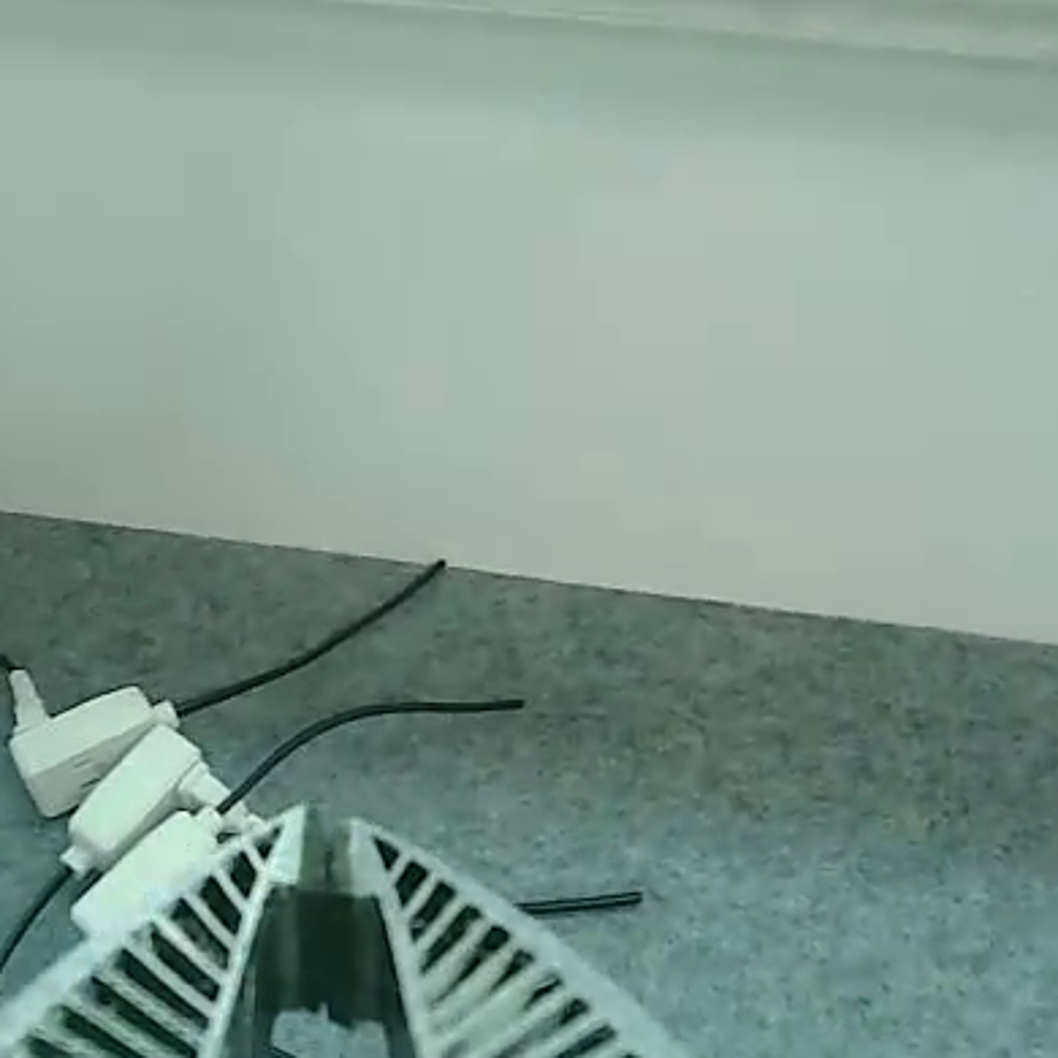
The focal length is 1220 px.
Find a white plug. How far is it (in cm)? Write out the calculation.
Position in the image: (161, 777)
Endpoints: (68, 844), (199, 757)
Span in pixels = √((199 - 68)² + (844 - 757)²) = 157 px
True span ≈ 5.1 cm
Distance from the camera = focal length · true span / span in pixels = 1220 · 5.1 / 157 = 39.6 cm
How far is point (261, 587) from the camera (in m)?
0.502
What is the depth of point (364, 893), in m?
0.114
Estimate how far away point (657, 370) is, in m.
0.415
